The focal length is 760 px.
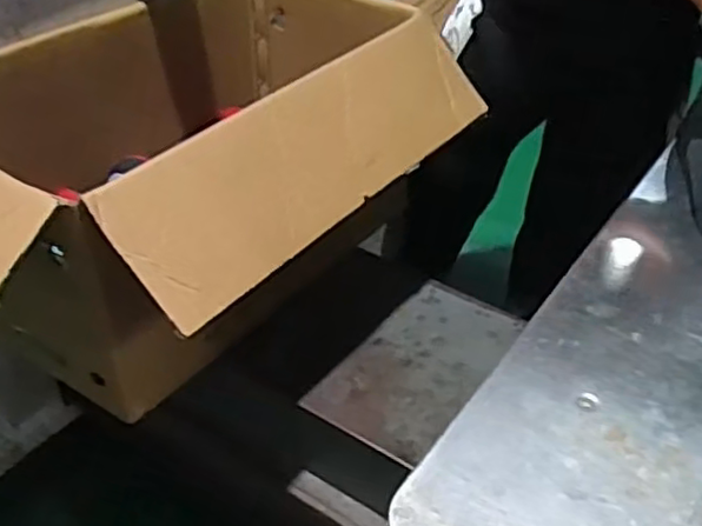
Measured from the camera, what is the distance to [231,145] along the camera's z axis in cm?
85.4

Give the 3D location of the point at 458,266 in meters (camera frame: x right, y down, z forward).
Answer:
(0.226, 0.010, 1.610)

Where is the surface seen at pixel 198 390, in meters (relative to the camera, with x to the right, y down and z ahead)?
(-0.278, 0.233, 1.372)

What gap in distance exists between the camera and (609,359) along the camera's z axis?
643mm

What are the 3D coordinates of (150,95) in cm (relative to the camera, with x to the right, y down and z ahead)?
(-31.8, -26.1, 123.5)

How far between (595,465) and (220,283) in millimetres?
411

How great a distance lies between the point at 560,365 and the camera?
0.64 metres

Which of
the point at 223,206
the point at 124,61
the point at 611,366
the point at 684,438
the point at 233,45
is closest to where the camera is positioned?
the point at 684,438

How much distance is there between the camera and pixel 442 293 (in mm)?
1161

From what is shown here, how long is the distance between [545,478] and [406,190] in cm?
95.2

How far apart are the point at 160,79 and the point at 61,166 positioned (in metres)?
0.24

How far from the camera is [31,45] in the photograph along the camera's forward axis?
104.5cm

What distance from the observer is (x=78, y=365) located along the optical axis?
0.93 metres

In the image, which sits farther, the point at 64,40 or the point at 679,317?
the point at 64,40

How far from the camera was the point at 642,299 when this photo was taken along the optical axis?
712mm

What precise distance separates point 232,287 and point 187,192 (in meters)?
0.11

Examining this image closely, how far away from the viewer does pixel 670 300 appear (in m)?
0.71

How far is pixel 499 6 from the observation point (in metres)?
1.30

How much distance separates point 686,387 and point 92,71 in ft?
2.92

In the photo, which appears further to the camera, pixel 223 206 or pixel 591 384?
pixel 223 206

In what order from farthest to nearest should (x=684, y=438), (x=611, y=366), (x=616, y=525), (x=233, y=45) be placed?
1. (x=233, y=45)
2. (x=611, y=366)
3. (x=684, y=438)
4. (x=616, y=525)

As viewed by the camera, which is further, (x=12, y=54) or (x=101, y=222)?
(x=12, y=54)

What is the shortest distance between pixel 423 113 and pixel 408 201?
0.43 meters
